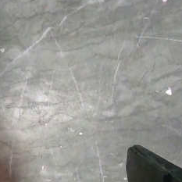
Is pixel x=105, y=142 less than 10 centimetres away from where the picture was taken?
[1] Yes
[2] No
2

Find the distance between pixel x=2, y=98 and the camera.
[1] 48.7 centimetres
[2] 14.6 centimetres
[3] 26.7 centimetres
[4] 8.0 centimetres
3

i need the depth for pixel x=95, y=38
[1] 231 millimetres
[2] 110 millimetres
1

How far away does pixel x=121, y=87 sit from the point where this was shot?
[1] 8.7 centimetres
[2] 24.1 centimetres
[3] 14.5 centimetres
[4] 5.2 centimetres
2

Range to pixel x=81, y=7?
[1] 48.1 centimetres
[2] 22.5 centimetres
2

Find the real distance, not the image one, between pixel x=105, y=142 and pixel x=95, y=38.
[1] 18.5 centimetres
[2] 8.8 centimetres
2

